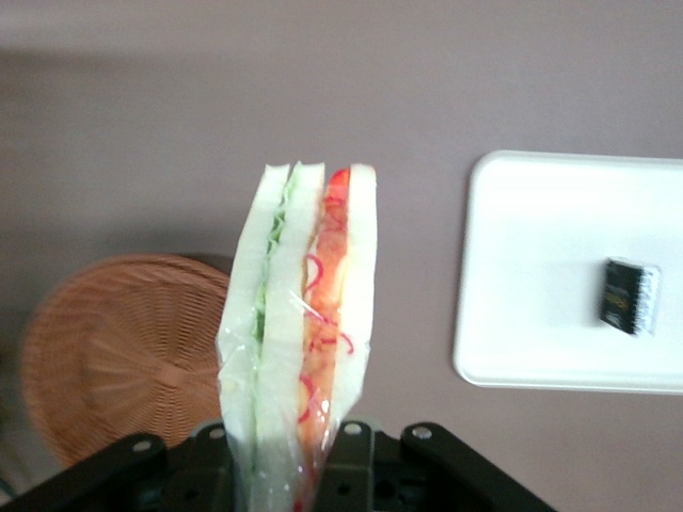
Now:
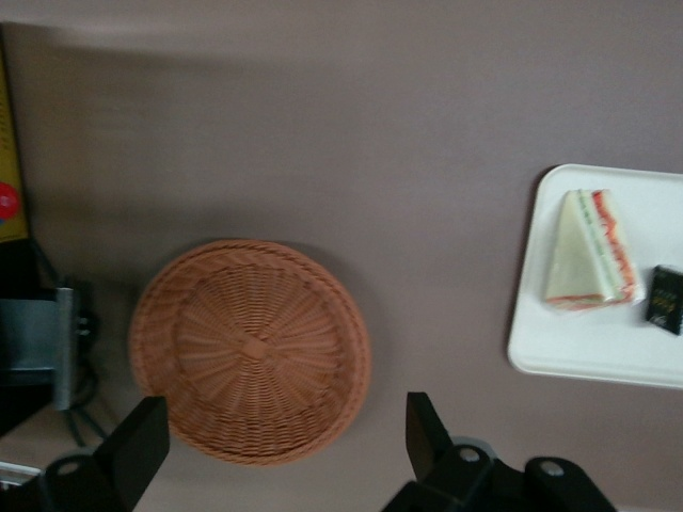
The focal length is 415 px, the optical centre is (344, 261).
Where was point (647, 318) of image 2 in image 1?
[601, 316]
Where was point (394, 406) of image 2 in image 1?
hidden
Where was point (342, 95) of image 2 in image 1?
[248, 88]
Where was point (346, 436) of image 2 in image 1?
hidden
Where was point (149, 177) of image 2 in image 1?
[41, 189]
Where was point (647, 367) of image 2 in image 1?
[606, 370]
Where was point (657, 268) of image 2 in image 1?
[608, 261]
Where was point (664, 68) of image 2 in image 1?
[593, 44]
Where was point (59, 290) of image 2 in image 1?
out of view
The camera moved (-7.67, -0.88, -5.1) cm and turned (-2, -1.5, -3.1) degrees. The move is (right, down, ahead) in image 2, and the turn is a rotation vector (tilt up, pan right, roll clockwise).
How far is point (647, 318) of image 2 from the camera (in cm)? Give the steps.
In image 1: (601, 316)
Lens distortion: small
Without the rotation = (601, 316) rotated by (2, 1.5, 3.1) degrees = (612, 316)
Disparity in x = 612 - 647 = -35 px
Pixels from centre = 612 - 344 = 268 px
Depth = (focal length * move right - pixels from centre * move ahead) / disparity = (415 * (-7.67) - 268 * (-5.1)) / (-35) = (-3183.05 - (-1366.8)) / (-35) = -1816.25 / (-35) = 51.9 cm
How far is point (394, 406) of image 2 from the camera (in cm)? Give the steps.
In image 1: hidden, so can't triangulate
Depth by eye ≈ 56.0 cm
